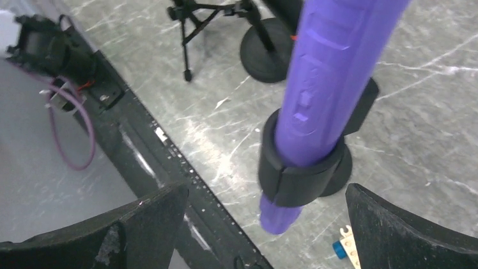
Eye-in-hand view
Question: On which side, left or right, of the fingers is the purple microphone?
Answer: Right

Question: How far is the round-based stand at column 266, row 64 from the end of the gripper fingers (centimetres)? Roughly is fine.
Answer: 37 cm

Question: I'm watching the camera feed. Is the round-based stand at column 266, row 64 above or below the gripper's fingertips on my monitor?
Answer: Above

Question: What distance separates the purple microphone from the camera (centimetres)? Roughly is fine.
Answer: 10 cm

